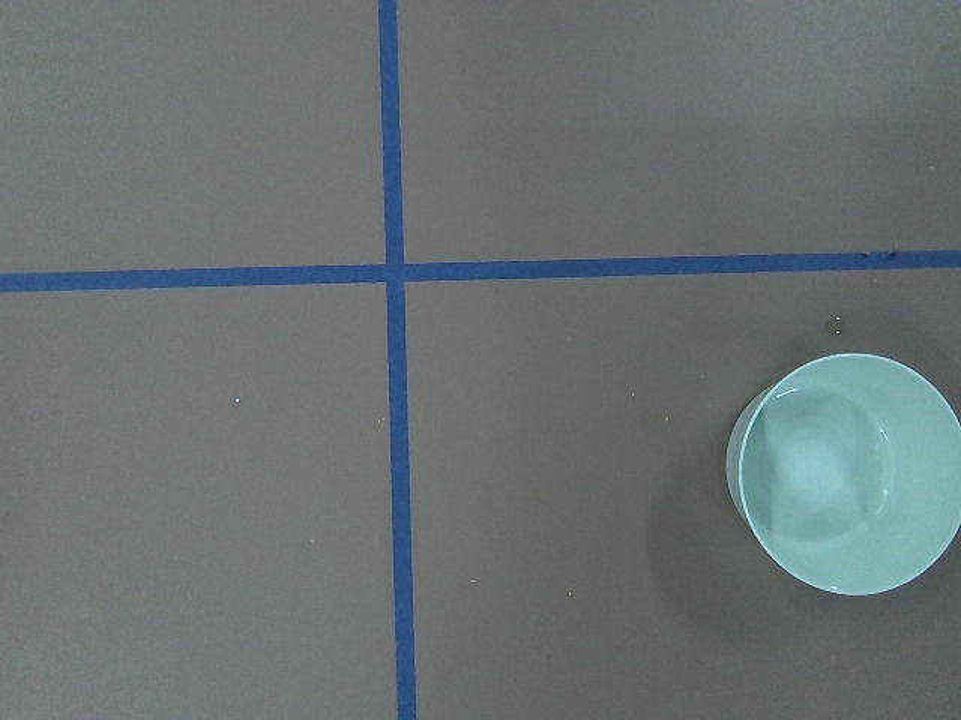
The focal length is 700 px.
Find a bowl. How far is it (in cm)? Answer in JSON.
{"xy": [846, 450], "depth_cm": 39.4}
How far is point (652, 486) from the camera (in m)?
0.390
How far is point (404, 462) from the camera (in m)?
0.379
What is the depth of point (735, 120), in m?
0.397
